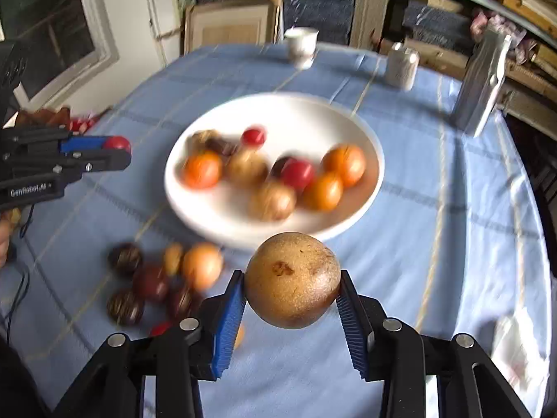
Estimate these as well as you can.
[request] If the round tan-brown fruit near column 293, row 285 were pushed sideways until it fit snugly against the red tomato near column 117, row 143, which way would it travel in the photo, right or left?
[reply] Left.
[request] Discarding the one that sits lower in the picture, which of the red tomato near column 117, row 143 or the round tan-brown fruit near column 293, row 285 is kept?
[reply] The red tomato.
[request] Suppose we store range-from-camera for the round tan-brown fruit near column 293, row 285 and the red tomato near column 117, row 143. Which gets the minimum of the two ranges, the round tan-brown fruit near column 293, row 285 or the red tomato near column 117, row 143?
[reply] The round tan-brown fruit.
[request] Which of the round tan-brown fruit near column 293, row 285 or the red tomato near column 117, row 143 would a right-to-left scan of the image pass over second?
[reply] The red tomato.
